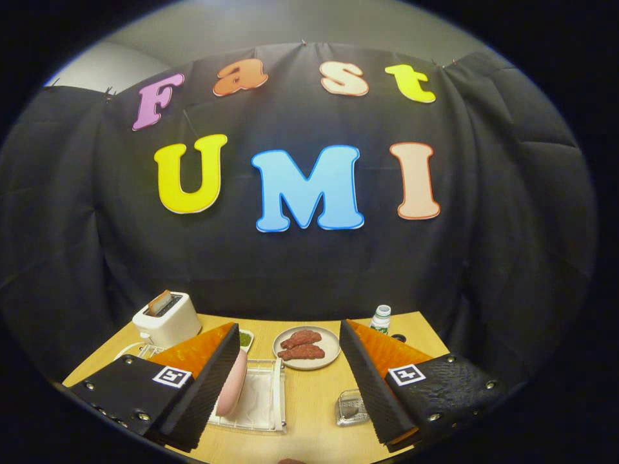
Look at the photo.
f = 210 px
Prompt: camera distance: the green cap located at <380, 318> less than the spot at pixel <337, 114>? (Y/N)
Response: Y

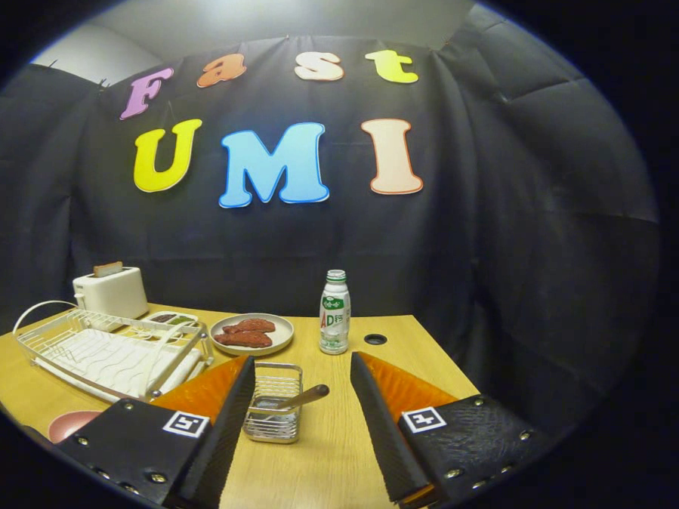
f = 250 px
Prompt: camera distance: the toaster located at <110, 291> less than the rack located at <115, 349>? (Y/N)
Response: N

